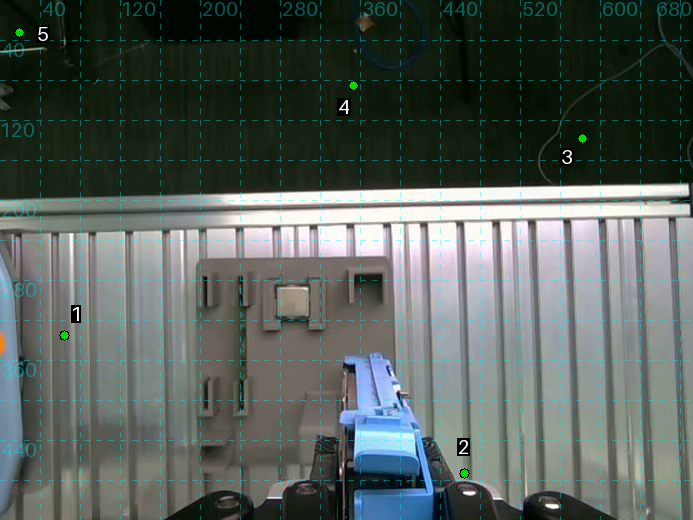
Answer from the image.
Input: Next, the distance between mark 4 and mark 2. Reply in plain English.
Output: Between mark 4 and mark 2, the distance is 113 cm.
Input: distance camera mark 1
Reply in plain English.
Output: Mark 1 is at a depth of 48 cm.
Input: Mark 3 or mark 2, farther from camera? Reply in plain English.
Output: Of mark 3 and mark 2, the camera is farther from mark 3.
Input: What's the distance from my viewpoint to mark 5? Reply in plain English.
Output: Seen from the camera, mark 5 lies at a depth of 127 cm.
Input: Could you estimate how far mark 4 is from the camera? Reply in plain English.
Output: Mark 4 has a depth from the camera of 133 cm.
